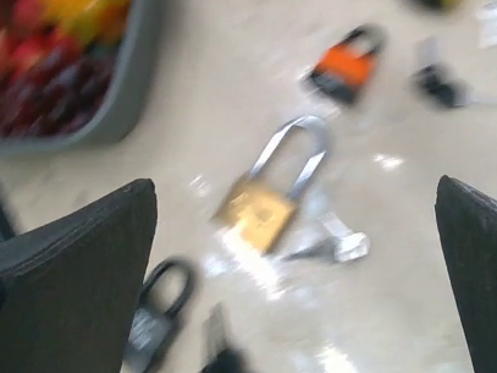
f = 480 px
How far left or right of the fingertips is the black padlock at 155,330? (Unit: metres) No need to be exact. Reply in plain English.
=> With respect to the gripper tips, the lateral displacement of the black padlock at 155,330 is 0.12 meters left.
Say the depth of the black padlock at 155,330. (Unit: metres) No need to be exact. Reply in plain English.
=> Along the camera's viewing axis, the black padlock at 155,330 is 0.39 meters out.
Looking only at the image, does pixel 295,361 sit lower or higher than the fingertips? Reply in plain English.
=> In the image, pixel 295,361 appears lower than the fingertips.
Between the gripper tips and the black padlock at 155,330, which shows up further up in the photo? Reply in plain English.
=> In the photo, the gripper tips appear further up.
